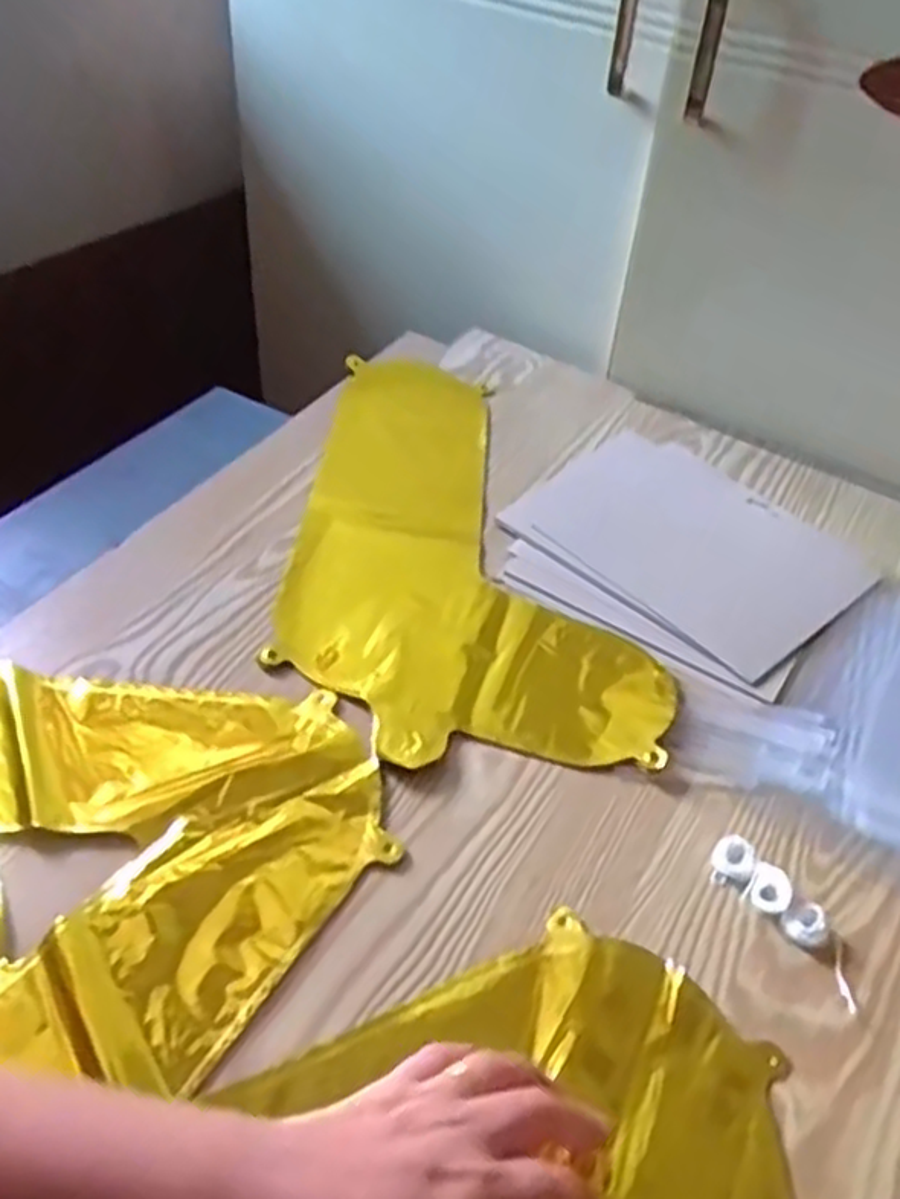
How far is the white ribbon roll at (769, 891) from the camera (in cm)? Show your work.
Opposite edges: (780, 868), (761, 912)
Real size: about 2.4 cm
Size in the image = sqrt((780 - 761)^2 + (912 - 868)^2) = 48 px
Focal length: about 950 px
Distance from the camera = focal length * real size / size in the image = 950 * 2.4 / 48 = 47.5 cm
